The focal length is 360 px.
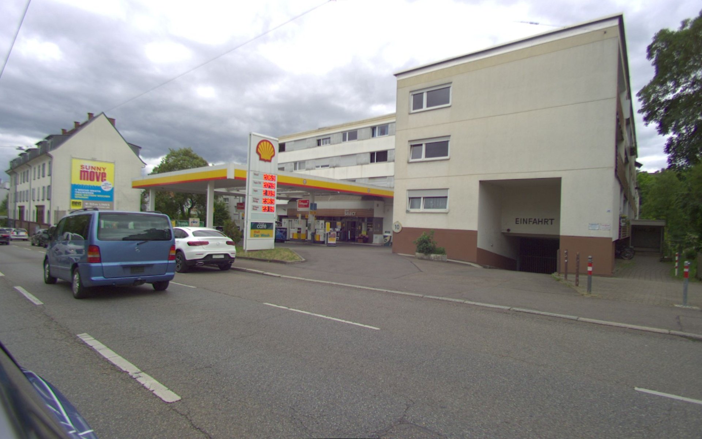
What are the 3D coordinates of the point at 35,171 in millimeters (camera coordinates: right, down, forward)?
(-45653, -6664, 53728)

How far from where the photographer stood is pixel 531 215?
19689 mm

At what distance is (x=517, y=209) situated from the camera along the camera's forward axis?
20115 millimetres

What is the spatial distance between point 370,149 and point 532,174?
23.6 metres

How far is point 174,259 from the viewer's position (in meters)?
7.58

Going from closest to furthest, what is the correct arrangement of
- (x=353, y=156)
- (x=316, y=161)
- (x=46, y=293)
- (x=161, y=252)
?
(x=161, y=252), (x=46, y=293), (x=353, y=156), (x=316, y=161)

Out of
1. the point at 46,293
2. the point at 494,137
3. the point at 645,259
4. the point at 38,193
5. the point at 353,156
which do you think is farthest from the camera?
the point at 38,193

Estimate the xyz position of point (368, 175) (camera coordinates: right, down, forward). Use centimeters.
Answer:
(239, -440, 3868)

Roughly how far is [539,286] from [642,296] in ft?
6.99

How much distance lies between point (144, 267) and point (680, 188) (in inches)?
3168

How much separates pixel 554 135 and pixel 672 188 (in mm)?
67479

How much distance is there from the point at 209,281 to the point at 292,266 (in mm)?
4379

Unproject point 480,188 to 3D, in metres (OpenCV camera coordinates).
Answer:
(6.64, -1.41, 17.89)

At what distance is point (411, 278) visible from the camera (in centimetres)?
1163

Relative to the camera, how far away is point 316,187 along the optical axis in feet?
89.7

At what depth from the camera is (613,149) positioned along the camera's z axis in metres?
14.4

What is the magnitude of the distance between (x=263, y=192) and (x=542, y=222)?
1477 centimetres

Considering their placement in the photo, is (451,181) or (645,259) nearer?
(451,181)

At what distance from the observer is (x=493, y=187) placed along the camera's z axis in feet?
63.7

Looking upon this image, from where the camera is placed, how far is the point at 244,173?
22699mm

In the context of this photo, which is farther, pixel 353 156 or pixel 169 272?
pixel 353 156

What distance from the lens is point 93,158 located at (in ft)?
162

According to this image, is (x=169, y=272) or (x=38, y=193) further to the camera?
(x=38, y=193)
